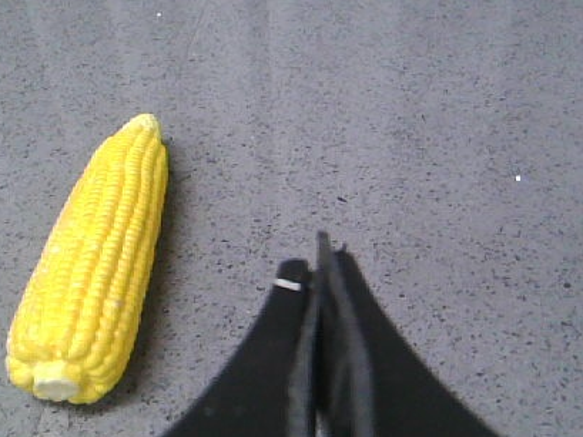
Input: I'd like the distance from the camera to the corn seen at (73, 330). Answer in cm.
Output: 27.9 cm
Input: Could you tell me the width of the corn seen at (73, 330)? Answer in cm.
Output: 4.9 cm
